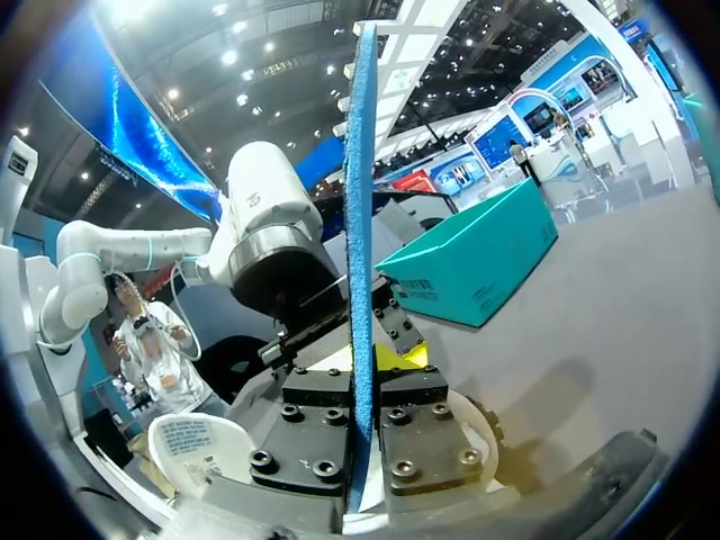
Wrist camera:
Operator: Let me check the distance from pixel (419, 167) to pixel (387, 127). In m, please. Answer in JSON.
Robot: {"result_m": 1.68}
Operator: Let me check the distance from pixel (273, 93) to pixel (338, 215). In m, please. Answer in JSON.
Robot: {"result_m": 4.29}
Operator: Let me check the distance from pixel (257, 381) to pixel (529, 194). In m, please. Answer in JSON.
Robot: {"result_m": 0.98}
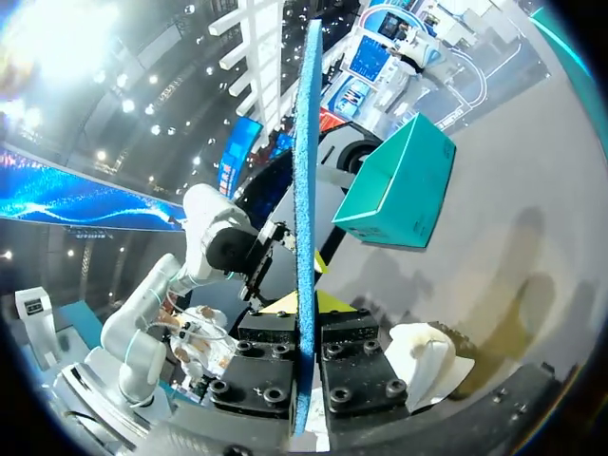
Operator: Let me check the distance from pixel (238, 93) to pixel (220, 150). In m, please. Answer in JSON.
Robot: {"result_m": 2.07}
Operator: Let me check the distance from pixel (228, 66) to pixel (245, 194). In m, please. Answer in JSON.
Robot: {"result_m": 4.85}
Operator: Let me check the distance from pixel (178, 183) to pixel (286, 195). In m, please. Answer in JSON.
Robot: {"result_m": 5.07}
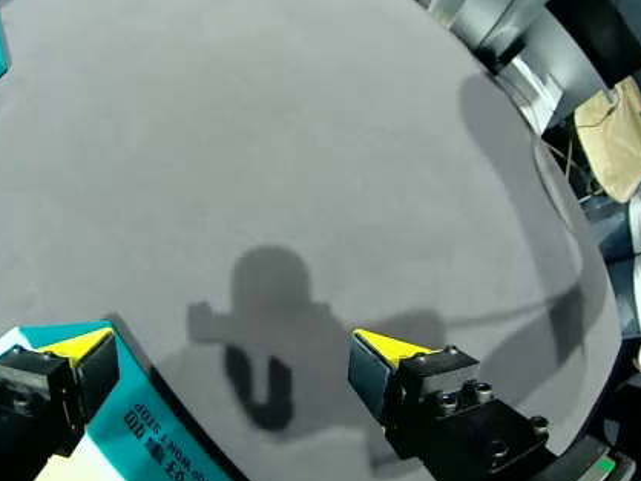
Operator: Let me check the distance from pixel (470, 215) to pixel (477, 129). In m, please. Answer in JSON.
Robot: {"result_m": 0.13}
Operator: Let me check the distance from pixel (465, 339) to pixel (55, 232). In m, please. Answer in JSON.
Robot: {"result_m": 0.46}
Operator: Let me check the distance from pixel (180, 325) to pixel (181, 181). In m, please. Answer in JSON.
Robot: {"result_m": 0.14}
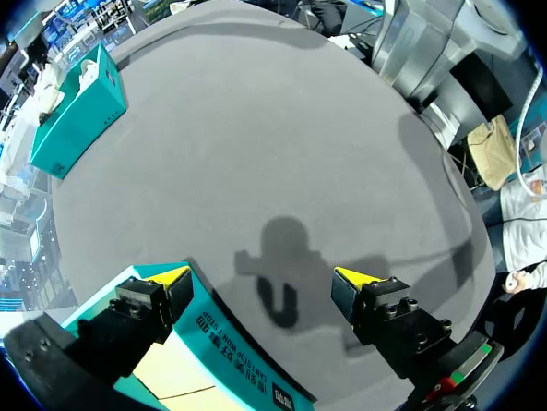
Operator: Let me check the distance from pixel (279, 347) to pixel (179, 278). In m, please. Answer in JSON.
Robot: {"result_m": 0.26}
Operator: Let me check the distance from pixel (318, 324) to pixel (143, 187). In m, please. Answer in JSON.
Robot: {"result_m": 0.39}
Operator: Let me check the distance from pixel (140, 78) to pixel (198, 74). In m, please. Answer in JSON.
Robot: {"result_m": 0.21}
